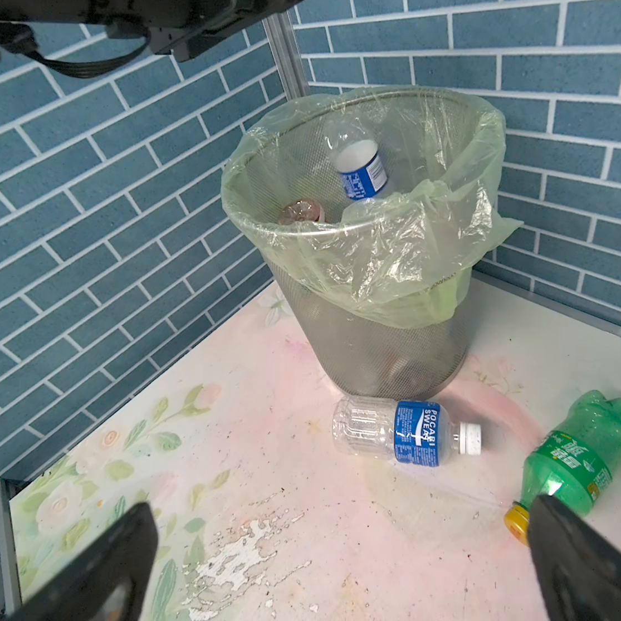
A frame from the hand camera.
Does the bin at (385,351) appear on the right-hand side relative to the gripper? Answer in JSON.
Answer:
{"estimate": true}
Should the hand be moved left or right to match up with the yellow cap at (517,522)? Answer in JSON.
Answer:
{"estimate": "right"}
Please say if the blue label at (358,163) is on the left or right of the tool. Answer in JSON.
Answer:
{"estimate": "right"}
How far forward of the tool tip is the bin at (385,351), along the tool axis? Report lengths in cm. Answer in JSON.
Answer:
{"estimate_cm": 29}
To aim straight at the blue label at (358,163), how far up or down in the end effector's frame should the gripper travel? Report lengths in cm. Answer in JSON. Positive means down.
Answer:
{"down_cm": -3}
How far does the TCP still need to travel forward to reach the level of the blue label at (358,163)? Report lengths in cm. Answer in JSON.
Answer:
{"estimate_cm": 35}
